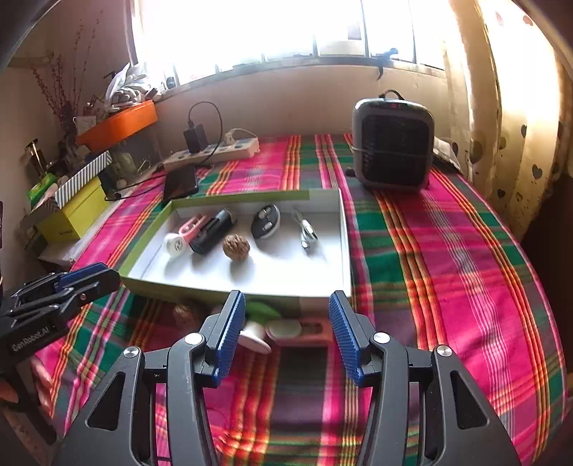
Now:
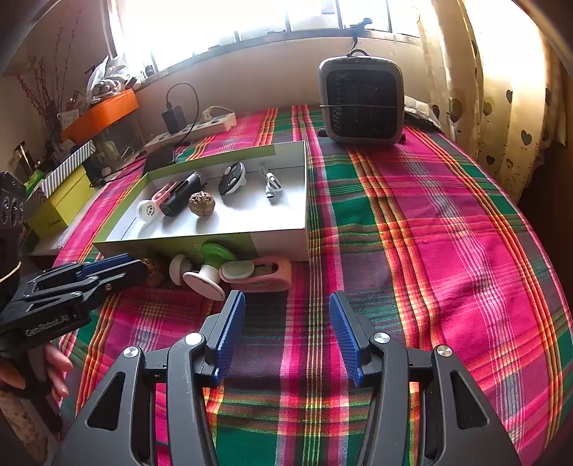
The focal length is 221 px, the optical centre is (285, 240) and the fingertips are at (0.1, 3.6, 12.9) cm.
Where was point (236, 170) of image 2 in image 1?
[272, 214]
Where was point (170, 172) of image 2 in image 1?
[197, 204]
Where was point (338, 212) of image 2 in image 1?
[372, 269]
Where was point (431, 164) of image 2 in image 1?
[452, 213]
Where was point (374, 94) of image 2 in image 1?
[406, 141]
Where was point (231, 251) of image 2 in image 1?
[277, 310]
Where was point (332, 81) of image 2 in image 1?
[368, 125]
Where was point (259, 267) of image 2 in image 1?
[305, 328]
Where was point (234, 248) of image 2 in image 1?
[281, 308]
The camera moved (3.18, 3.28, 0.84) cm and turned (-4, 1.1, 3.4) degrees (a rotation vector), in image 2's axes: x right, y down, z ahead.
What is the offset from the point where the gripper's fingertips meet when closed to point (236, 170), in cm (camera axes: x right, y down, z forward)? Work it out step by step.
Match in image 1: (272, 214)
Lens distortion: small
Corrected for the turn = (272, 214) rotated by (4, -1.1, -3.4) degrees = (266, 199)
Parallax in x = 266 - 236 = 30 px
Pixels from centre = 266 - 285 = -19 px
Depth = (focal length · move right - pixels from centre · move ahead) / parallax = (221 · 3.18 - (-19) · 0.84) / 30 = (702.78 - (-15.96)) / 30 = 718.74 / 30 = 24.0 cm
Right of the camera ≈ -5.5 cm
Down from the camera ≈ -8.0 cm
From the fingertips = (right, down, depth) - fingertips = (-5.5, -8.0, 24.0) - (0.1, 3.6, 12.9) = (-5.6, -11.6, 11.1) cm
Between the fingers? no
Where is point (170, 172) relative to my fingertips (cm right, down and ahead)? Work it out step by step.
Match in image 1: (197, 204)
Lens distortion: too large to triangulate
Estimated depth ≈ 26.9 cm
Right of the camera ≈ -16.0 cm
Down from the camera ≈ -9.4 cm
From the fingertips = (right, down, depth) - fingertips = (-16.0, -9.4, 26.9) - (0.1, 3.6, 12.9) = (-16.1, -13.0, 14.0) cm
Between the fingers? no
